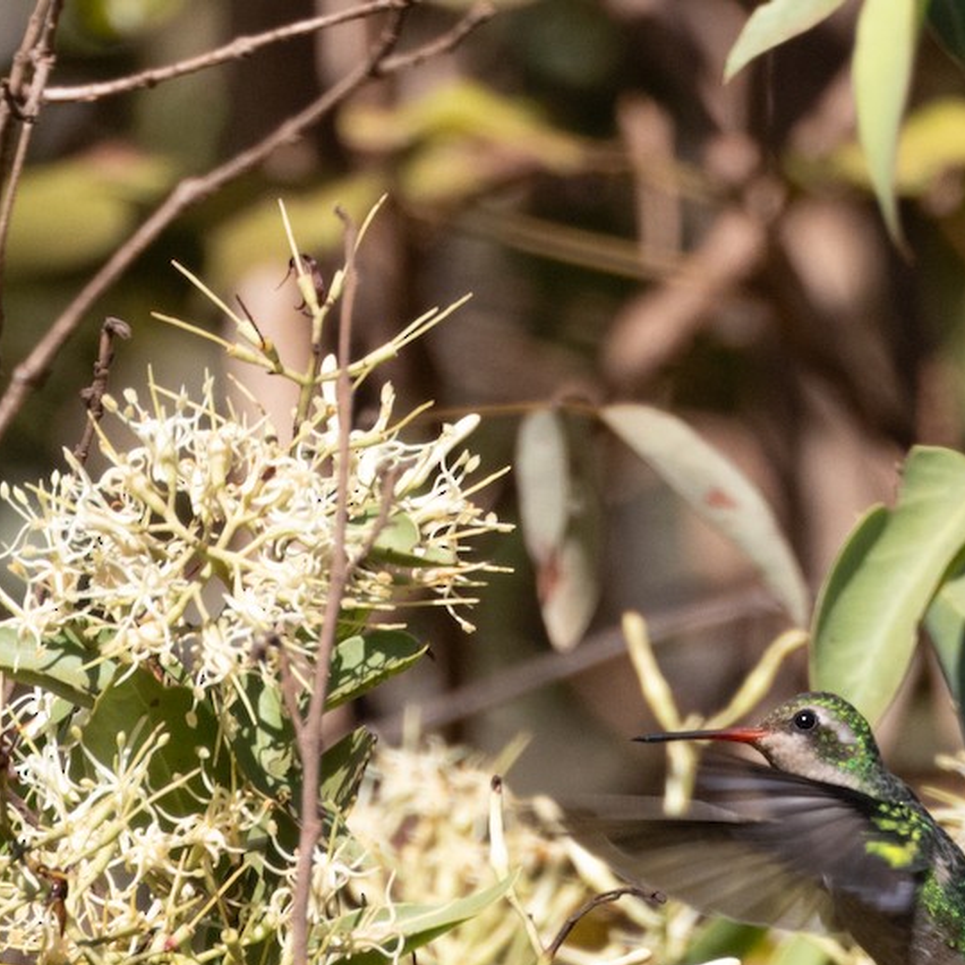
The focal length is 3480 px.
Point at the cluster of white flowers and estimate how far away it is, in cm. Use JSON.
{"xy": [235, 534], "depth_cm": 46.4}
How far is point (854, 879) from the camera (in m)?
0.590
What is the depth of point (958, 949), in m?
0.613
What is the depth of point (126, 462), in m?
0.434
